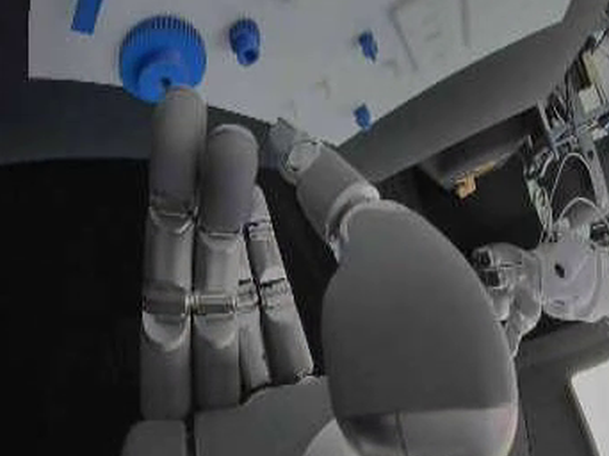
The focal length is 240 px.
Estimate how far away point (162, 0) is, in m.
0.093
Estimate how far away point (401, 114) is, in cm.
35.6
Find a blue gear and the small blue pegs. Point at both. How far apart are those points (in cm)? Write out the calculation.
Blue gear: pixel (159, 56), depth ≈ 11.0 cm
Small blue pegs: pixel (244, 41), depth ≈ 12.8 cm
Offset across the image ≈ 5.1 cm
Depth offset = 12.8 - 11.0 = 1.8 cm
Total distance = sqrt(offset across the image^2 + depth offset^2) = sqrt(5.1^2 + 1.8^2) = 5.4 cm
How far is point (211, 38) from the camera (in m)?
0.133
